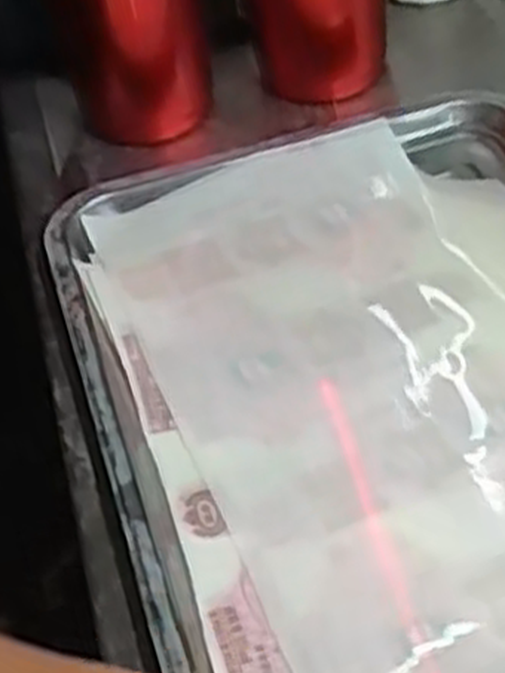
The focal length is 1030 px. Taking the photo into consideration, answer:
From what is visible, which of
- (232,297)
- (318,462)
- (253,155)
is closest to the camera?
(318,462)

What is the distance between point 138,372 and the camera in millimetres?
466

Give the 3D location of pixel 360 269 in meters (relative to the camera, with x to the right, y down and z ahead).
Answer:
(0.052, -0.032, 0.499)

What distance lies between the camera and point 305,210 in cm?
52.9

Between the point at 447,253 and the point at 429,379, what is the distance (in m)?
0.082

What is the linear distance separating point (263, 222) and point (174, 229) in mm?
45

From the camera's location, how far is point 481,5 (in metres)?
0.695

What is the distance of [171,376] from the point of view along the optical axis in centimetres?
46.7

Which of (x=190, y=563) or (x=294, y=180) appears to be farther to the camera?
(x=294, y=180)

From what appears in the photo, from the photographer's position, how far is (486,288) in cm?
47.4

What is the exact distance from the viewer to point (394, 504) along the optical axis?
15.50 inches

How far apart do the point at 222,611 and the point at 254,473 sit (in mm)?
65

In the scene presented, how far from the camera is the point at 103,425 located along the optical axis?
431 mm

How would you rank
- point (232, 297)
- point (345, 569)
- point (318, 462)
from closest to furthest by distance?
point (345, 569) < point (318, 462) < point (232, 297)

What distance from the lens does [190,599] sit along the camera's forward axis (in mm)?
374

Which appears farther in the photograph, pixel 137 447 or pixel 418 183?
pixel 418 183

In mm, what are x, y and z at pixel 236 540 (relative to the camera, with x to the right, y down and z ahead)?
(-6, 79, 397)

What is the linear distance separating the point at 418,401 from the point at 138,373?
0.124 meters

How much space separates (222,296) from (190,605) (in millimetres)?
171

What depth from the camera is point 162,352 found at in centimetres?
47.8

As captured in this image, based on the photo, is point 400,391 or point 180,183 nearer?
point 400,391

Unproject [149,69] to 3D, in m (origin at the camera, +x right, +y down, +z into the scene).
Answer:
(-0.059, -0.156, 0.645)
